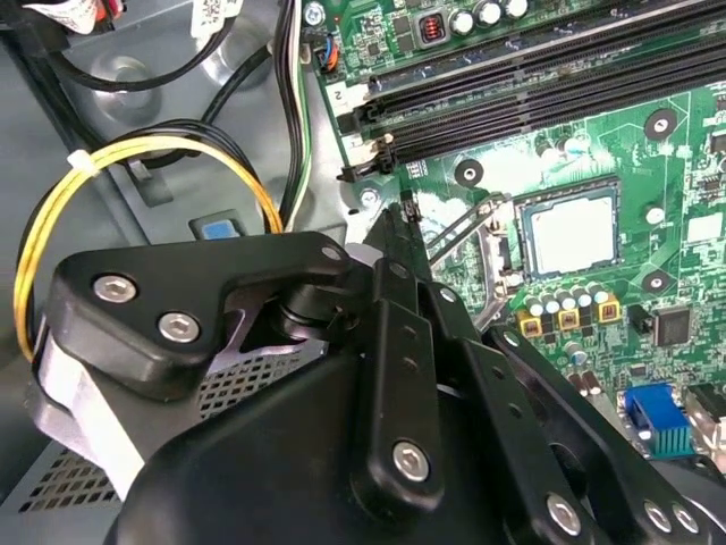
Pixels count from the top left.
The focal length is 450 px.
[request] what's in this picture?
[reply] A black robotic gripper reaches over the inside of a computer case with a green motherboard, a CPU socket and bundled cables.
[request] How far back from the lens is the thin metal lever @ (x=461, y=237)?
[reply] About 8.0 inches.
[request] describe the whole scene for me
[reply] The camera looks down into an open metal computer case, with a green circuit board on the right holding memory slots, a processor socket and a blue connector. Yellow and black cables run through the bare metal area at the upper left. A black multi-fingered gripper with silver screws fills much of the lower part of the view.
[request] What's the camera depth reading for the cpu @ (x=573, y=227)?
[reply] About 7.6 inches.
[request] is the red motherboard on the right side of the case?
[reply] It's on the right, but it's green, not red.
